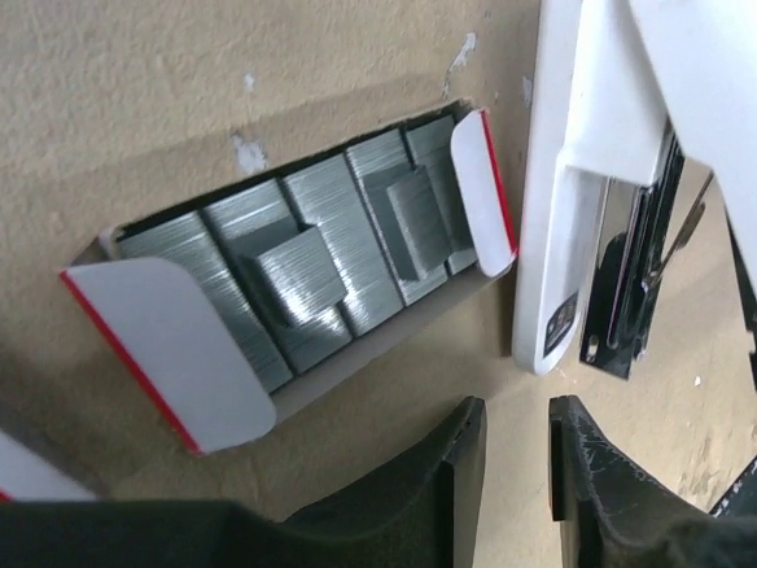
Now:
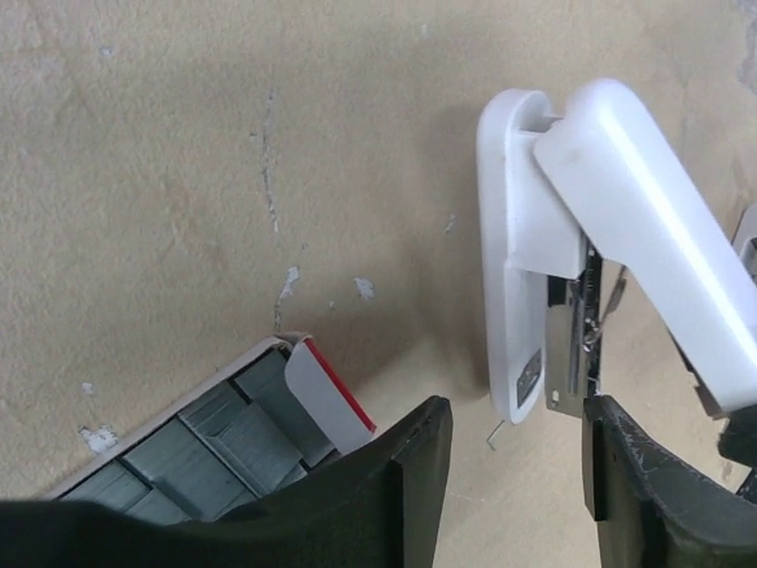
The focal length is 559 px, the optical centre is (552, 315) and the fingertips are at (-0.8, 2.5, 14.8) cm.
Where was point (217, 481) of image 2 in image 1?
[367, 249]
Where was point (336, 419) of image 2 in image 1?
[483, 222]
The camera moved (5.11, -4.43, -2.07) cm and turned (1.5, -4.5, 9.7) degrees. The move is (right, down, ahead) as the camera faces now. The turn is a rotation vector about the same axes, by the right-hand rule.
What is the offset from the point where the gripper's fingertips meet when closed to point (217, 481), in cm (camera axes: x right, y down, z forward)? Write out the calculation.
In image 1: (367, 249)
Lens distortion: small
With the camera's turn undone = (367, 249) rotated by (-1.5, 4.5, -9.7) degrees = (408, 293)
Parallax in x = 408 - 217 = 191 px
Pixels from centre = 408 - 552 = -144 px
Depth = (focal length * move right - pixels from centre * move ahead) / parallax = (559 * 5.11 - (-144) * (-2.07)) / 191 = (2856.49 - 298.08) / 191 = 2558.41 / 191 = 13.4 cm
Right of the camera = (x - centre x) * depth / focal length = (217 - 552) * 13.4 / 559 = -8.0 cm
Down from the camera = (y - centre y) * depth / focal length = (481 - 315) * 13.4 / 559 = 4.0 cm
From the fingertips = (right, down, depth) - fingertips = (-8.0, 4.0, 13.4) - (-0.8, 2.5, 14.8) = (-7.2, 1.5, -1.4) cm
Between the fingers? no
